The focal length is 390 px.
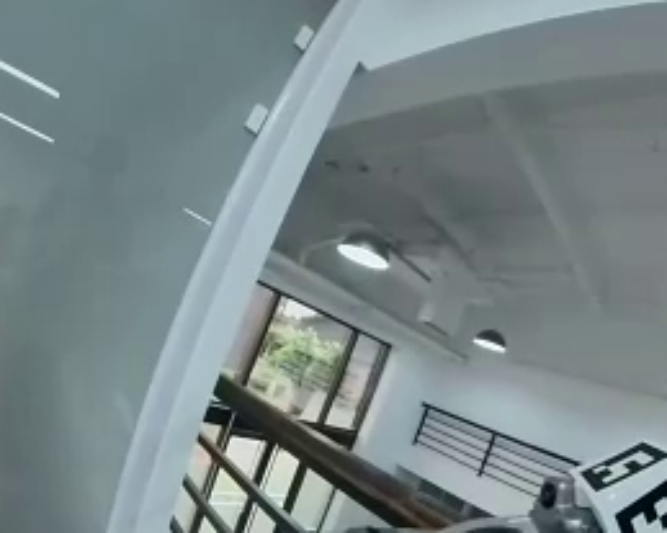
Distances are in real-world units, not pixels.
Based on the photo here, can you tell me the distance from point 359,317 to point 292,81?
5.047 m

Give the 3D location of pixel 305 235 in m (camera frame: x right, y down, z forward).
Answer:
(-0.355, -0.391, 4.924)

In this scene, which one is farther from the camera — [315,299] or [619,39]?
[315,299]

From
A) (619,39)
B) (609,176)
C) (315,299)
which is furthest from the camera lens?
(315,299)

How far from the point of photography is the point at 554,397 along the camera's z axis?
5348mm

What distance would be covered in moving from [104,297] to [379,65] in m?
1.098

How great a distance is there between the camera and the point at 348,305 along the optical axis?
5623 millimetres

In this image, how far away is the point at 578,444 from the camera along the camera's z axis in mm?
4801

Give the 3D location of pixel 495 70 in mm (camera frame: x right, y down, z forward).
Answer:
(467, -602, 1080)

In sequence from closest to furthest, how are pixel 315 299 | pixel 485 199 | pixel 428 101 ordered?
pixel 428 101 → pixel 485 199 → pixel 315 299

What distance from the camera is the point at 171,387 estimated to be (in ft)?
3.153

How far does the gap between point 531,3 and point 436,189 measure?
10.903 feet

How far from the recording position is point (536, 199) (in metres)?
3.609

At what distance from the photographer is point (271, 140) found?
1124 millimetres

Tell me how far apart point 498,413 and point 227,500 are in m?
4.561

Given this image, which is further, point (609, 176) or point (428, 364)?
point (428, 364)

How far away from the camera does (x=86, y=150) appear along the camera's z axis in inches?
33.19

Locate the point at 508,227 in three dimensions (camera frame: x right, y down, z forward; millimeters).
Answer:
(2005, -496, 4271)

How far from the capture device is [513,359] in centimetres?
571.7

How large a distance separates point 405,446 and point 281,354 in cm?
326.1

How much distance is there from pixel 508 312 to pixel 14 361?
241.76 inches

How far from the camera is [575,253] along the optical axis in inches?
153.81

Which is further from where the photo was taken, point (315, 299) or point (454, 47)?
point (315, 299)
